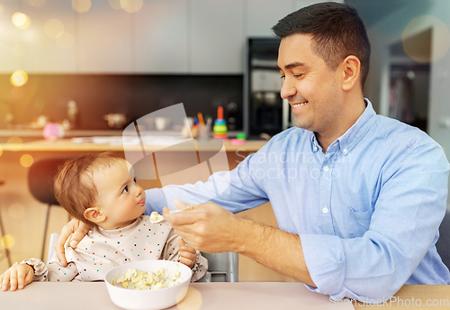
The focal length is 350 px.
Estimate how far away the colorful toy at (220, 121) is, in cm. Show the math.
Endpoints: (220, 106), (220, 139)
True size ≈ 27.9 cm
Apparent size = 139 - 106 = 33 px
Distance from the camera = focal length × true size / apparent size = 350 × 27.9 / 33 = 295.9 cm
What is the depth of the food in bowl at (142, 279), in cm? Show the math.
Endpoints: (110, 280), (182, 279)
True size ≈ 14.4 cm
Apparent size = √((182 - 110)² + (280 - 279)²) = 72 px
Distance from the camera = focal length × true size / apparent size = 350 × 14.4 / 72 = 70.0 cm
